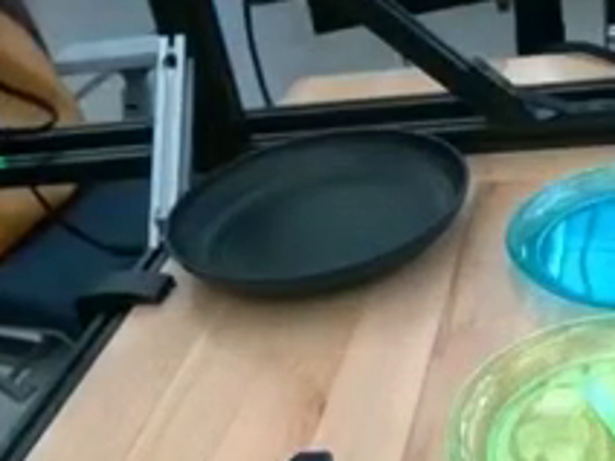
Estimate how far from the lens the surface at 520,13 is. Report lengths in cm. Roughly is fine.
97 cm
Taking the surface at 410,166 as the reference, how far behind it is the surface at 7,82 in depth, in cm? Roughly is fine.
78 cm
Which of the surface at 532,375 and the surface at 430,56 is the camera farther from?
The surface at 430,56
